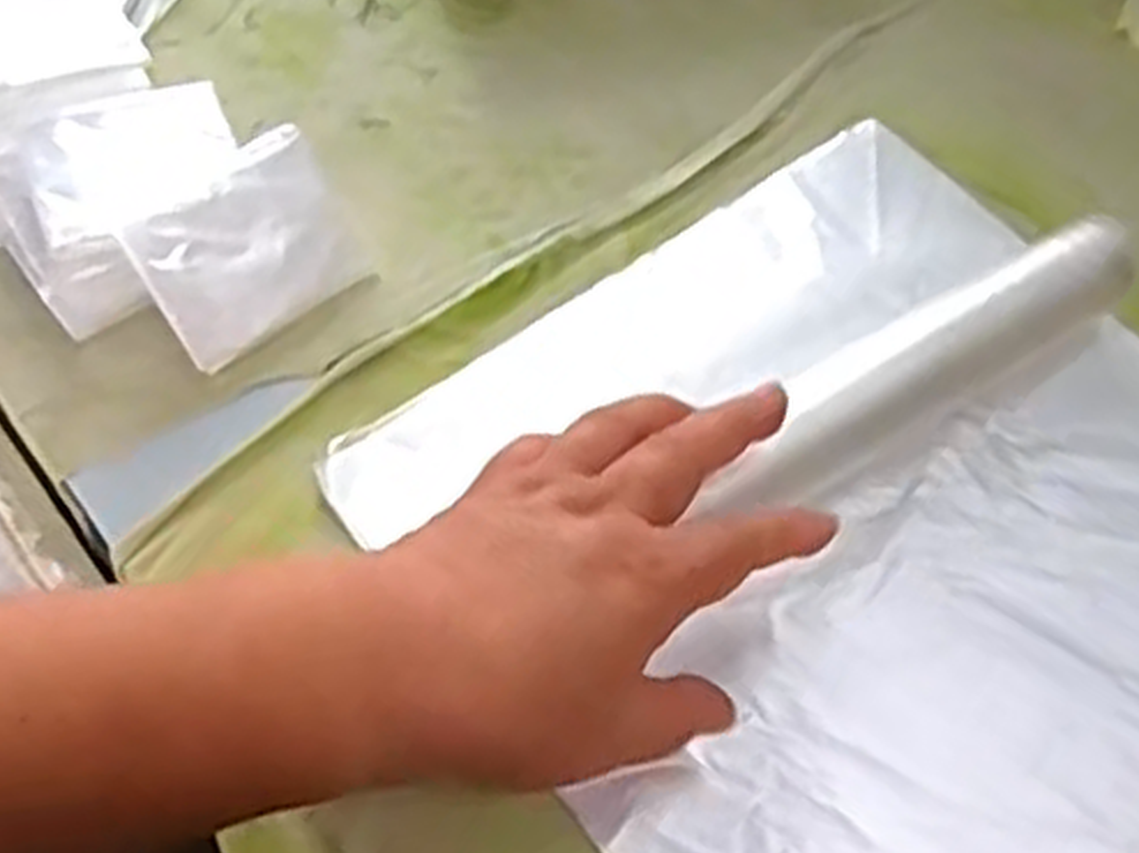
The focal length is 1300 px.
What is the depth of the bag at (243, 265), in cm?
52.3
